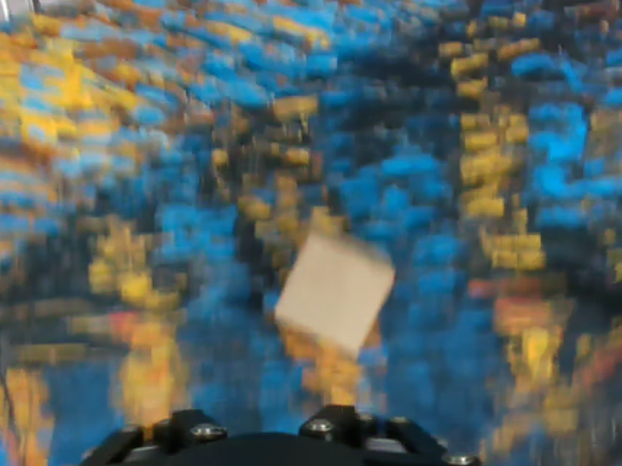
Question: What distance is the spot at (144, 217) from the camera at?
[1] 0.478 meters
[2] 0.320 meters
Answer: [1] 0.478 meters

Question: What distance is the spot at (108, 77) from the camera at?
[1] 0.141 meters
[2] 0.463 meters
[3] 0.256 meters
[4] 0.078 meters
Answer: [2] 0.463 meters

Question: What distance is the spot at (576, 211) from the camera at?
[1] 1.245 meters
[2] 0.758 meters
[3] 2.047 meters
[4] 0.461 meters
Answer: [4] 0.461 meters

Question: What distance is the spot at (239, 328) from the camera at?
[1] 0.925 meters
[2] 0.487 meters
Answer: [2] 0.487 meters

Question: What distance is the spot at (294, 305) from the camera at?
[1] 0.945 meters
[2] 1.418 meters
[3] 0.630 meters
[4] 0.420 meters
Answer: [4] 0.420 meters

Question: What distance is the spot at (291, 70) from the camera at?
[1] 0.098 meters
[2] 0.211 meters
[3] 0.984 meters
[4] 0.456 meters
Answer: [4] 0.456 meters

